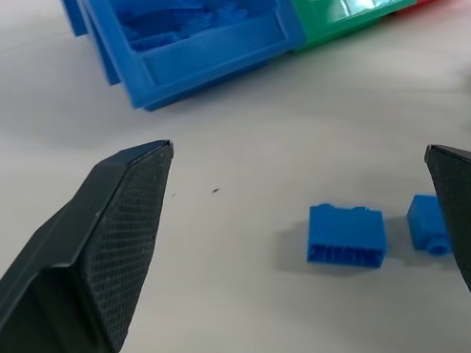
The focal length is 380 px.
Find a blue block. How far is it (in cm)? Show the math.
Pixel: (344, 236)
Edge pixels: (309, 232), (385, 239)
Size in pixels = √((385 − 309)² + (239 − 232)²) = 76 px
Actual size ≈ 3.0 cm
Depth = focal length × actual size ÷ size in pixels = 380 × 3.0 ÷ 76 = 15.0 cm
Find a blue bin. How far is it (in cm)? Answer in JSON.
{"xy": [181, 2], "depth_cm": 33.2}
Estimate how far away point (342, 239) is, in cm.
15.1
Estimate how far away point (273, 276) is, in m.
0.155
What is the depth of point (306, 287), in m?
0.151
